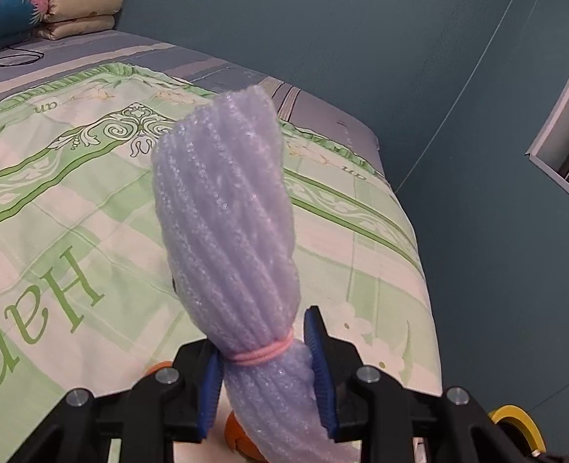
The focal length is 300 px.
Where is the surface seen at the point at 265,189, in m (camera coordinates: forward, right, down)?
(0.076, -0.005, -0.010)

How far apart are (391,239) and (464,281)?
553 mm

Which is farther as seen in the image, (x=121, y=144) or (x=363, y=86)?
(x=363, y=86)

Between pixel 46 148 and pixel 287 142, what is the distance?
50.5cm

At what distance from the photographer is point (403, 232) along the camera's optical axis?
1.921 feet

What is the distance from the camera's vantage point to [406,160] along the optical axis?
1.643m

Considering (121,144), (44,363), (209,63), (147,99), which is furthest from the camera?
(209,63)

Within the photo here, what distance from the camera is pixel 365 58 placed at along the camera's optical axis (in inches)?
54.35

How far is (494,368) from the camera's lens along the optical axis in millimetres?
578

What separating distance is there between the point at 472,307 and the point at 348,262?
2.038 feet

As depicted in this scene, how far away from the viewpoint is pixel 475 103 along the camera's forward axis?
3.894ft

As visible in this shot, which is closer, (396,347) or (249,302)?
(249,302)

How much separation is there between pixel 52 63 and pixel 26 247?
0.932 m

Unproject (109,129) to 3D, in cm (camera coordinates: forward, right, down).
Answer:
(46.2, -31.4, -19.0)

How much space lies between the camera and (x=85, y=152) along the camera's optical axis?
38.9 cm

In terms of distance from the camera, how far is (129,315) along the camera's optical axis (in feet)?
0.803

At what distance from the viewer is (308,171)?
1.972 feet

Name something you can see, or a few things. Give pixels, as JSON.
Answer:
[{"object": "lilac foam net sleeve", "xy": [226, 229]}]
